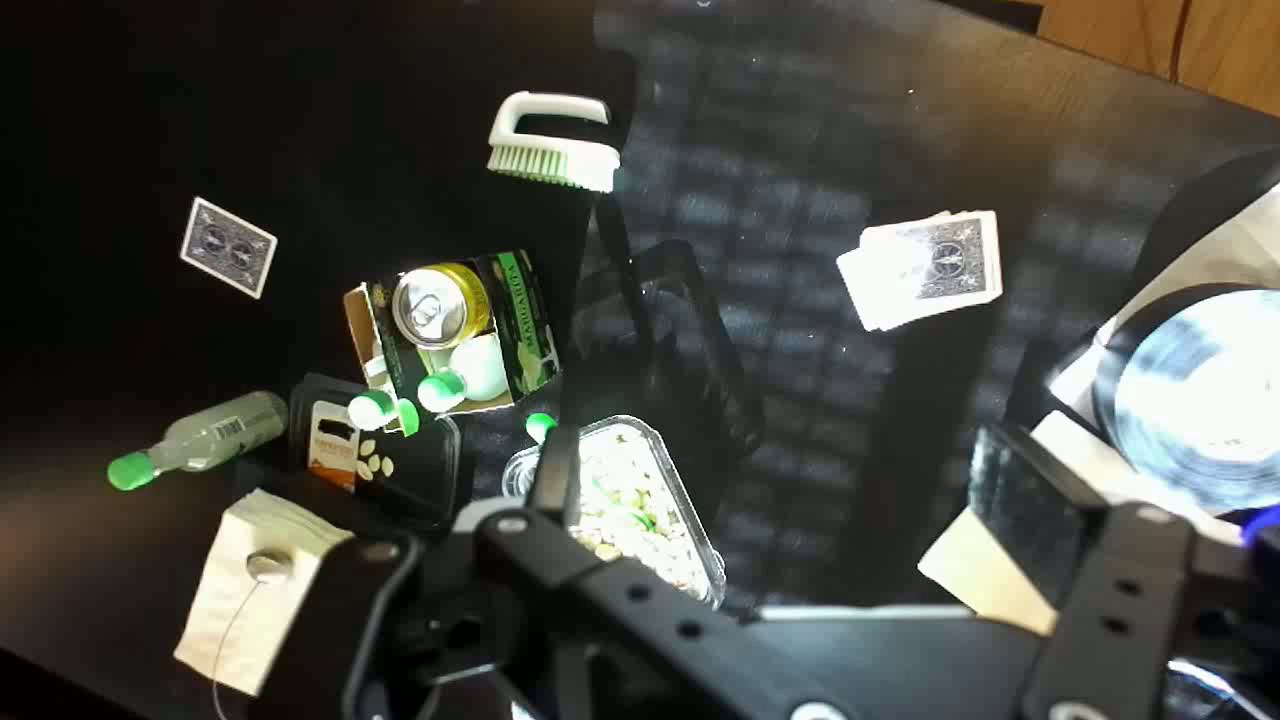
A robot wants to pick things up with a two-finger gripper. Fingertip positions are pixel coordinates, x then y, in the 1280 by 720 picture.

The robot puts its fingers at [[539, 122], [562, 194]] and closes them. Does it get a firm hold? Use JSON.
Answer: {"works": true}

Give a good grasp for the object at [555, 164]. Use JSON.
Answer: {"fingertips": [[548, 192], [565, 83]]}

